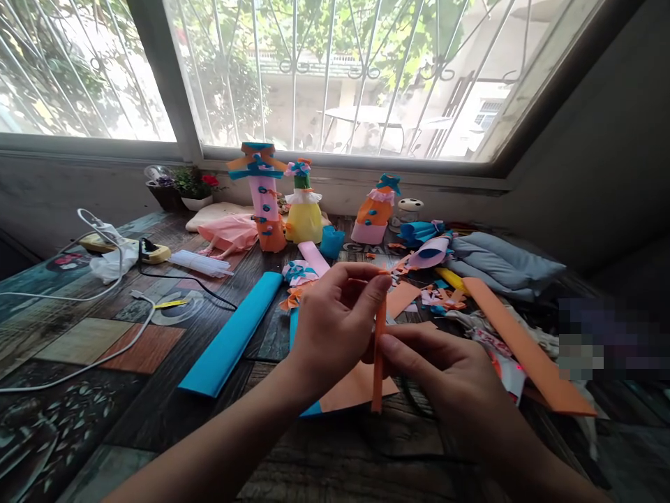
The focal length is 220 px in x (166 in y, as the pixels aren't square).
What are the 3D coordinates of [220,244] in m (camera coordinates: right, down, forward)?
(-0.291, -0.024, 0.522)

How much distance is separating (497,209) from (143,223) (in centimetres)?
109.8

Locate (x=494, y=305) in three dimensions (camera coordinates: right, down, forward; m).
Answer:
(0.265, 0.120, 0.399)

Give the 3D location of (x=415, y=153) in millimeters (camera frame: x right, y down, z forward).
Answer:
(1253, -2080, 3585)

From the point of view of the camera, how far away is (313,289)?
0.513 feet

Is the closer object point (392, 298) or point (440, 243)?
point (392, 298)

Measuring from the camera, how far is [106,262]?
15.53 inches

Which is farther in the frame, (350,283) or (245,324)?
(245,324)

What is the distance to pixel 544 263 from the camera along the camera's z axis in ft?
1.62

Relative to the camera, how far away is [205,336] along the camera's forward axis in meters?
0.31

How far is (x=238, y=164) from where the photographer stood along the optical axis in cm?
36.2

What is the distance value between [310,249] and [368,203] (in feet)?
0.67

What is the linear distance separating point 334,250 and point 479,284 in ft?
0.97

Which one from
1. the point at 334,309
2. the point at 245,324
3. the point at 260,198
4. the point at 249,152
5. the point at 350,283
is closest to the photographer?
the point at 334,309

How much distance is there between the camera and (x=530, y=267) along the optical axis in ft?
1.60

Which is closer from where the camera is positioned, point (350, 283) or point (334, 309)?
point (334, 309)

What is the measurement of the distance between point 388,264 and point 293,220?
0.27 meters

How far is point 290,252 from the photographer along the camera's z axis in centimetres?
53.9

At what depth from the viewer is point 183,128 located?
1.899 feet

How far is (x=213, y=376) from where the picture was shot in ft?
0.83

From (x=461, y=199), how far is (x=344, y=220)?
385 millimetres

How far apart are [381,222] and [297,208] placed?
0.22 m

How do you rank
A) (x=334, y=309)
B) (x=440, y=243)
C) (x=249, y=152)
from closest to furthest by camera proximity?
(x=334, y=309)
(x=249, y=152)
(x=440, y=243)
